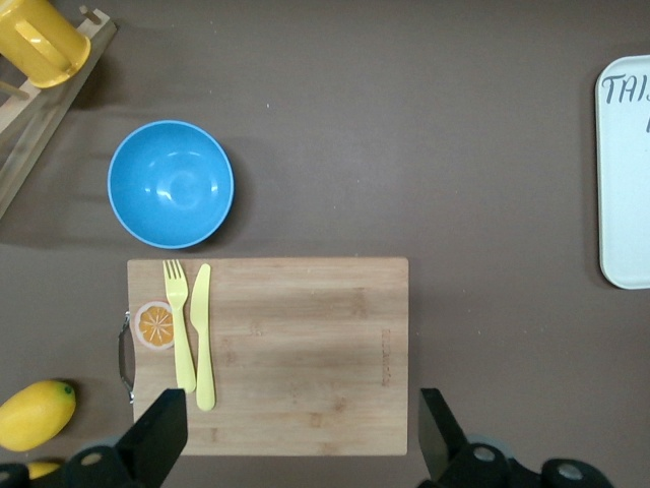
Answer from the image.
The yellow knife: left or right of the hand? left
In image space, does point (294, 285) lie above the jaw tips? yes
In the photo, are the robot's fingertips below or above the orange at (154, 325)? below
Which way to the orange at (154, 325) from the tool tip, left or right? left
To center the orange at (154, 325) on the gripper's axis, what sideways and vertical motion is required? left by 19.5 cm, down by 5.5 cm
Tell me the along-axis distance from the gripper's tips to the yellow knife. about 29.4 cm
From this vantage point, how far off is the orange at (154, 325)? about 46.3 cm
